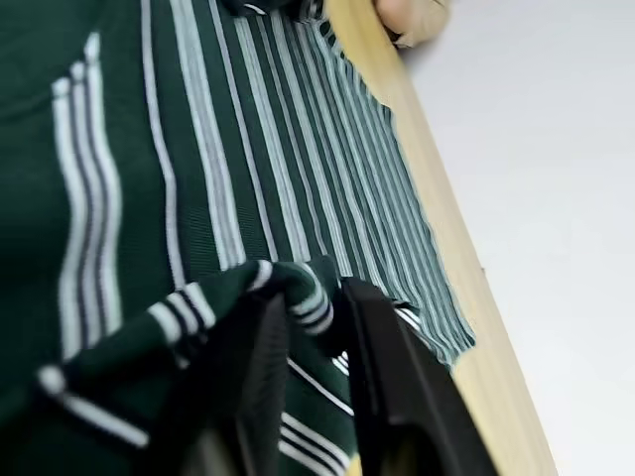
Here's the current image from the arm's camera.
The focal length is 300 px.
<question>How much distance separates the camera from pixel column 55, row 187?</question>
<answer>3.1 in</answer>
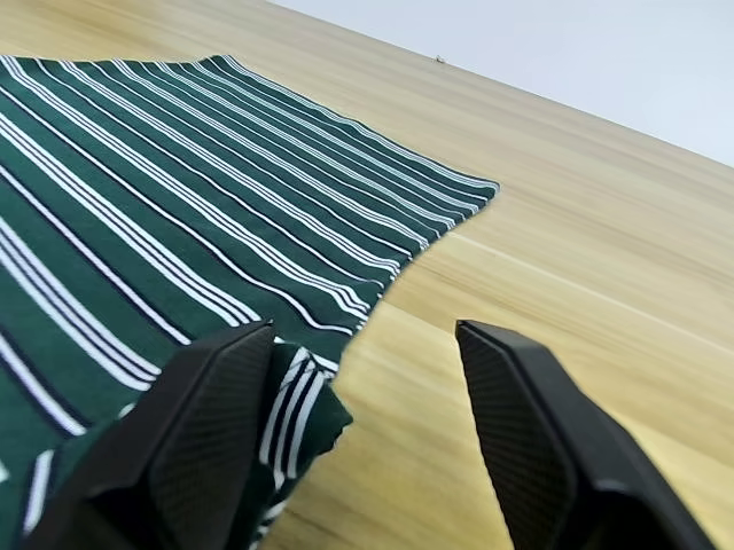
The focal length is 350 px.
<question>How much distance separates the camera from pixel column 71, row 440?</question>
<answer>3.8 in</answer>
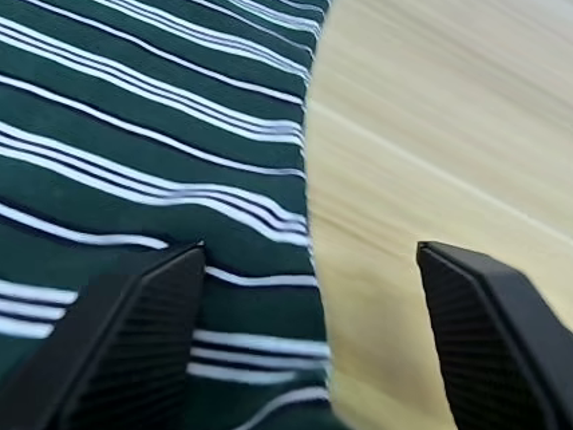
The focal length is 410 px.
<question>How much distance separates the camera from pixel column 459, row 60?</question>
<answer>8.4 in</answer>
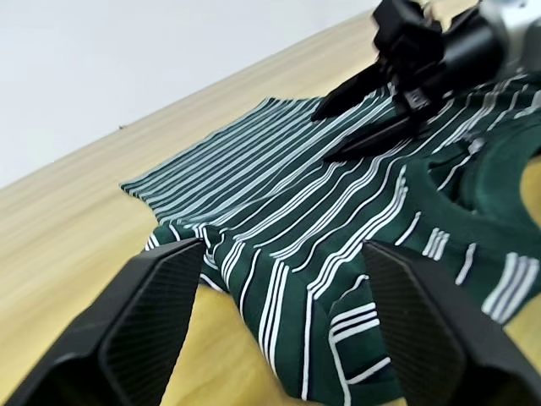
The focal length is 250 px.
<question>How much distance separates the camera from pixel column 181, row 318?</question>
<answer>3.2 in</answer>
